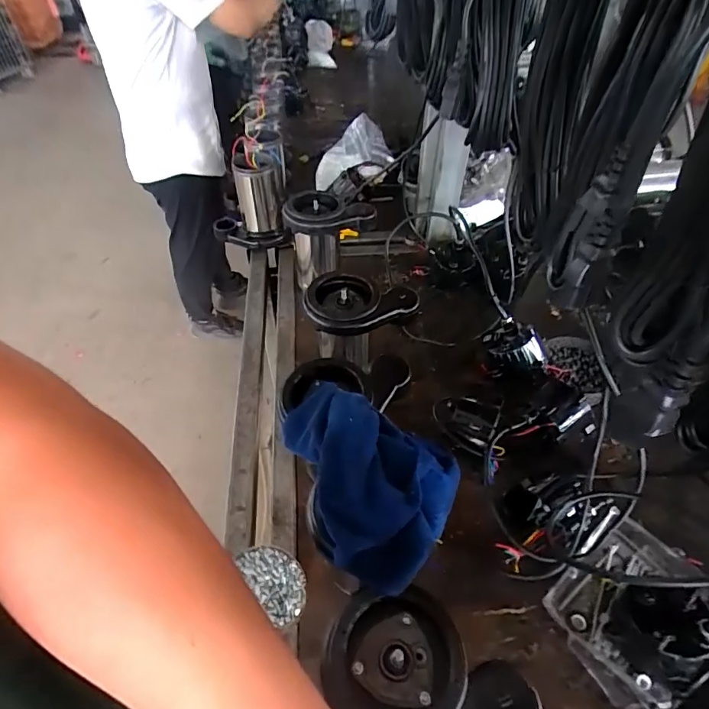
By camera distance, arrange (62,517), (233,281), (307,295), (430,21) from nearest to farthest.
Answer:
(62,517)
(307,295)
(430,21)
(233,281)

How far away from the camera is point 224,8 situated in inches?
39.56

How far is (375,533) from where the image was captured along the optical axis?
1.307 feet

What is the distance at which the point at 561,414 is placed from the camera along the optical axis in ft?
2.17

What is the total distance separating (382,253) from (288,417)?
2.040 ft

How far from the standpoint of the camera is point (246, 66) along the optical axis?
1469mm

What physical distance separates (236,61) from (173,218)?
523 millimetres

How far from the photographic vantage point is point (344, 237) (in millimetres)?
1082

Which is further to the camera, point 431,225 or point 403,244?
point 403,244

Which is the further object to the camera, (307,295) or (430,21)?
(430,21)

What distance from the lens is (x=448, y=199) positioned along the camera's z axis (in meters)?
0.97

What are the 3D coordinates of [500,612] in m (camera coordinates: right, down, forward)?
(0.179, 0.317, 0.556)

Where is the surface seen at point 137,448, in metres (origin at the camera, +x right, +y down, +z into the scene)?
(-0.124, 0.054, 0.258)

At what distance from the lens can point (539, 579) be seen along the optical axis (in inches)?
21.81

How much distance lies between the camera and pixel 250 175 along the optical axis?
2.981ft

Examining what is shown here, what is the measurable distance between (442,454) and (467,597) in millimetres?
219

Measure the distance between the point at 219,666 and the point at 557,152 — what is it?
49.6 cm

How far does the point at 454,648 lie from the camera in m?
0.38

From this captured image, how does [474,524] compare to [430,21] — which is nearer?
[474,524]

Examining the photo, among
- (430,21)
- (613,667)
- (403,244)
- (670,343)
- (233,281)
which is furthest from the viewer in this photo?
(233,281)

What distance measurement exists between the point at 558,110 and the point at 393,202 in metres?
0.82

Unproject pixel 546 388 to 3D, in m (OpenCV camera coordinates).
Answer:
(0.295, 0.052, 0.695)

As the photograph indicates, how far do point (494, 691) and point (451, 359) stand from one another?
550 mm
